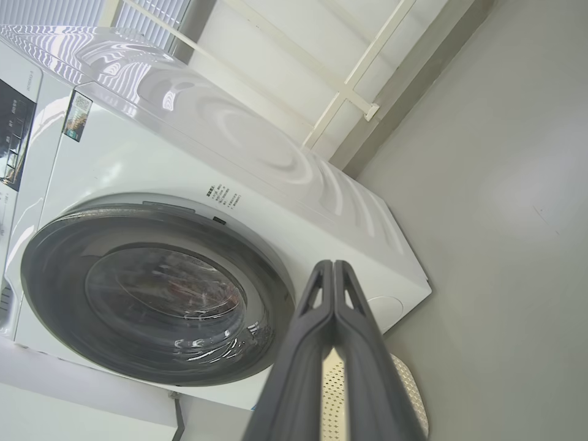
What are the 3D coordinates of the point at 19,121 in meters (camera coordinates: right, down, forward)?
(-0.368, -0.133, 0.423)

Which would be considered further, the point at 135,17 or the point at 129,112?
the point at 135,17

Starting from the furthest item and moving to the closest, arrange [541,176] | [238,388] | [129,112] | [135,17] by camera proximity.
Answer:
[135,17], [238,388], [541,176], [129,112]

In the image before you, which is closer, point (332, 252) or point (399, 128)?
point (332, 252)

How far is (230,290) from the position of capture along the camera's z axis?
589 millimetres

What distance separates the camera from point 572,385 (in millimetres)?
336

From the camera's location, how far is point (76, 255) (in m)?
0.50

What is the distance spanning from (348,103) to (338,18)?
0.31 m

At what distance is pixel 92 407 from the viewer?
148.9 cm

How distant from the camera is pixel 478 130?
29.15 inches

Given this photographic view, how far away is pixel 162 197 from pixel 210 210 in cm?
7.1

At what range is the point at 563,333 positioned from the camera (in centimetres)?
37.1

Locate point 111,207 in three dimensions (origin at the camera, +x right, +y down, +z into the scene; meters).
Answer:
(-0.254, -0.018, 0.445)

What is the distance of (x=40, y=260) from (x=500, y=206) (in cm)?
80.8

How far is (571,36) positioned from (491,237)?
0.51 metres

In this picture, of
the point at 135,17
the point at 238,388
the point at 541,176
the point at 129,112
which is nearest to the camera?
the point at 129,112

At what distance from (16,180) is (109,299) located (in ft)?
0.83

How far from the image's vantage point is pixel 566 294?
39.0 cm

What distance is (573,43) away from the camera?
58.0 cm

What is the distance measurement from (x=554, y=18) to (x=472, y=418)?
93.0 centimetres

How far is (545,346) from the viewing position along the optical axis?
0.39m

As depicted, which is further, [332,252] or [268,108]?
[268,108]

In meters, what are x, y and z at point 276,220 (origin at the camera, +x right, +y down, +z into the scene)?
(-0.027, 0.000, 0.494)
